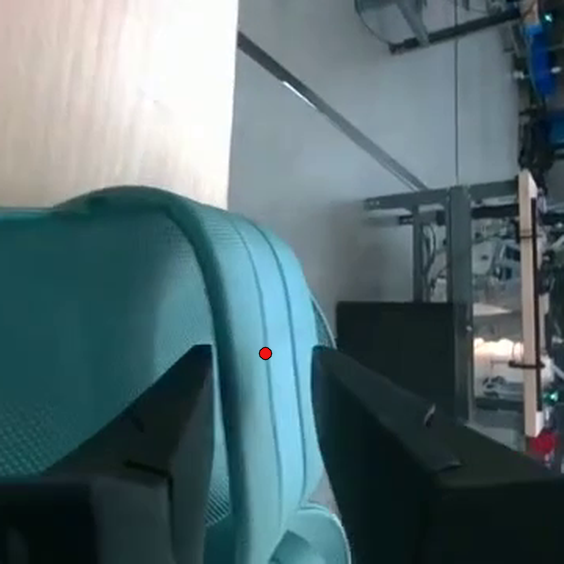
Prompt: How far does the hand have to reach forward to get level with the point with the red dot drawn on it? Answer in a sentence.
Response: The point with the red dot drawn on it is 0.012 m ahead.

